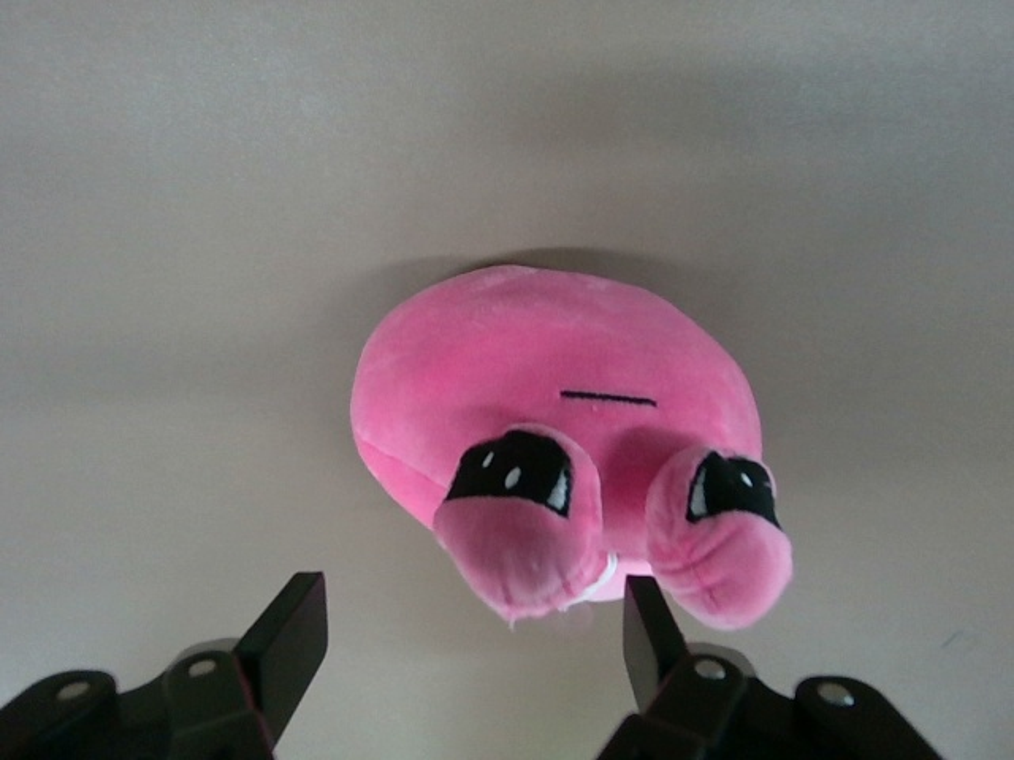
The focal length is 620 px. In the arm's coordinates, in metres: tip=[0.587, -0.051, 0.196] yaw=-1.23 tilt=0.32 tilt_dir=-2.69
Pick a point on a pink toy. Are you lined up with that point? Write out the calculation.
Pink toy: at (555, 420)
Spot straight below the gripper: (473, 598)
Offset right in the image ~ 0.029 m
Offset up in the image ~ 0.026 m
Image right, in the arm's axes = (cos(yaw), sin(yaw)) = (cos(-1.23), sin(-1.23)) = (0.334, -0.942)
Image up, in the arm's axes = (-sin(yaw), cos(yaw)) = (0.942, 0.334)
Move = offset right * image right + offset up * image up = 0.029 * (0.334, -0.942) + 0.026 * (0.942, 0.334) = (0.034, -0.019) m
Goal = tip + move = (0.587, -0.051) + (0.034, -0.019) = (0.621, -0.070) m
Length of the move = sqrt(0.034**2 + (-0.019)**2) = 0.039 m
Lined up (within 0.02 m)? 0.039 >= 0.02, so no
